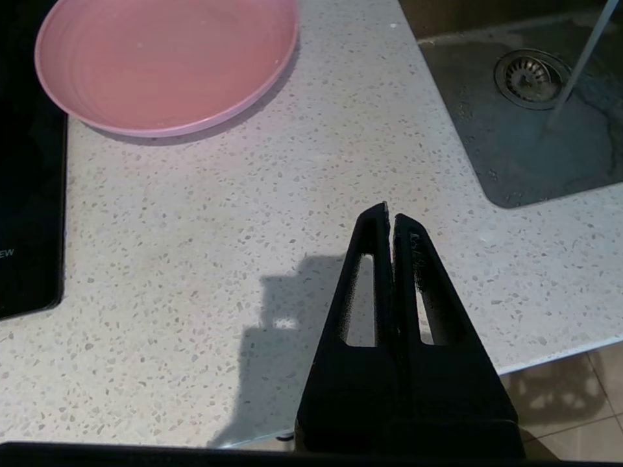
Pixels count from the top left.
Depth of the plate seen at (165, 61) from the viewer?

About 35.1 centimetres from the camera.

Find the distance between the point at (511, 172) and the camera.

Approximately 53.7 centimetres.

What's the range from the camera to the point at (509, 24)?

63.1 centimetres, roughly.

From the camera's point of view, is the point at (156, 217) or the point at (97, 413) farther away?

the point at (156, 217)

